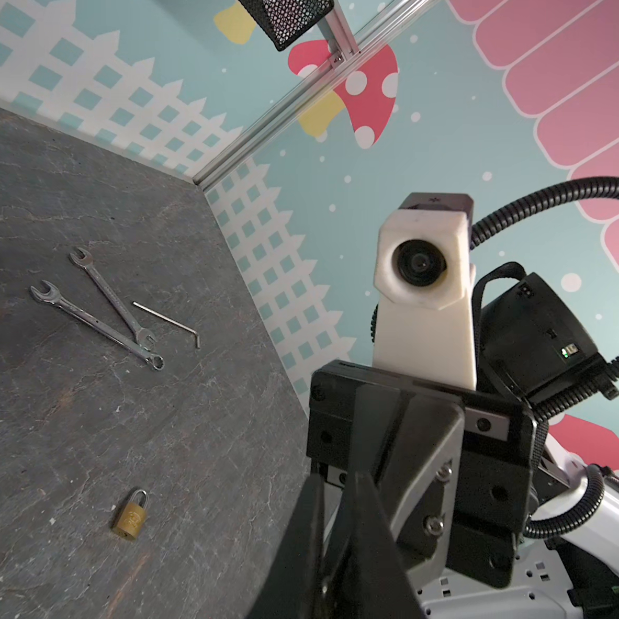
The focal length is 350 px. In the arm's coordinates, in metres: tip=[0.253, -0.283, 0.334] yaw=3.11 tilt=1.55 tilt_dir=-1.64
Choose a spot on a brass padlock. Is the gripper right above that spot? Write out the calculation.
Brass padlock: at (127, 526)
Spot straight below the gripper: left of the image
Error right in the image ≈ 0.097 m
Error up in the image ≈ 0.140 m
Image right, in the arm's axes = (cos(yaw), sin(yaw)) = (cos(3.11), sin(3.11)) = (-1.000, 0.032)
Image up, in the arm's axes = (-sin(yaw), cos(yaw)) = (-0.032, -1.000)
Move = error right * image right + error up * image up = 0.097 * (-1.000, 0.032) + 0.140 * (-0.032, -1.000) = (-0.101, -0.137) m
Target = tip + move = (0.253, -0.283) + (-0.101, -0.137) = (0.152, -0.420) m
Distance to move = sqrt((-0.101)^2 + (-0.137)^2) = 0.170 m
Lined up (within 0.02 m)? 0.170 >= 0.02, so no
